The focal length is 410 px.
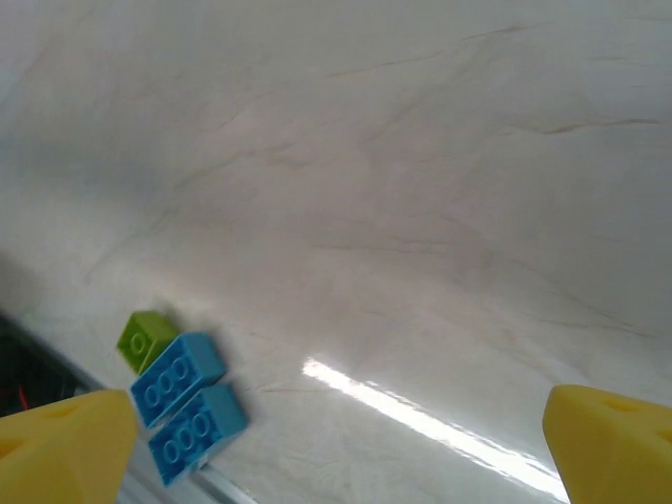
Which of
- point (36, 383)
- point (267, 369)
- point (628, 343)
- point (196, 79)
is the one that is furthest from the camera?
point (36, 383)

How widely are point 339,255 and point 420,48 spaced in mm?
116

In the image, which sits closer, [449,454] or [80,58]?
[449,454]

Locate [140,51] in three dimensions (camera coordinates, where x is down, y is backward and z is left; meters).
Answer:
(-0.165, -0.334, 0.156)

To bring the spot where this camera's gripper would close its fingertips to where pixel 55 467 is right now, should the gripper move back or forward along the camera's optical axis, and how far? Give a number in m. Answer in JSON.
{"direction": "back", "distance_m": 0.024}

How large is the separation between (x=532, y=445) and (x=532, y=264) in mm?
77

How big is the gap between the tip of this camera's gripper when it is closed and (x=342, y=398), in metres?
0.14

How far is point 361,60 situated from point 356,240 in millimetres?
101

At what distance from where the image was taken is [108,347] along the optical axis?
1.077 feet

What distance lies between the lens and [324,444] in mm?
224

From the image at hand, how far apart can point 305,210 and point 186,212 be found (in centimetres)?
10.2

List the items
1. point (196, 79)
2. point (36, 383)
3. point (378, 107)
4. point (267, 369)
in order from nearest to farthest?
1. point (378, 107)
2. point (267, 369)
3. point (196, 79)
4. point (36, 383)

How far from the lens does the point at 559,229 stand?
174 millimetres

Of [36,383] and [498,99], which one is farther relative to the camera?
[36,383]

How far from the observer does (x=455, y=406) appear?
0.19 meters

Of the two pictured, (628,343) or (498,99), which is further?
(498,99)

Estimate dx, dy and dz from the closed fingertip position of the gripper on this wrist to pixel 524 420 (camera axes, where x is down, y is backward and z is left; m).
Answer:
(0.037, -0.083, -0.082)

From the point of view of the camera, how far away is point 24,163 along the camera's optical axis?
1.386ft

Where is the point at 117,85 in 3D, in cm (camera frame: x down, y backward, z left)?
(-14.2, -34.7, 18.2)

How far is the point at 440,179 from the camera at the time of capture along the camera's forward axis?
0.662ft

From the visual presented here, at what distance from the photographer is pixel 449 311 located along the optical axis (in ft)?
0.64

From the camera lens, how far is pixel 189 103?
0.30 metres

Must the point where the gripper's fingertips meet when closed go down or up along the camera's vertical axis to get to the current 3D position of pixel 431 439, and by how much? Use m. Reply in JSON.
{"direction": "down", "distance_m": 0.054}

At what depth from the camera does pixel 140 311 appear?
0.924 ft

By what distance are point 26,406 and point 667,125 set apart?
1.615 ft

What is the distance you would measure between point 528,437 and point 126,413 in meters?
0.16

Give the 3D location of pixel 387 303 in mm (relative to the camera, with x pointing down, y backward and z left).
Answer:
(26, -211, -29)
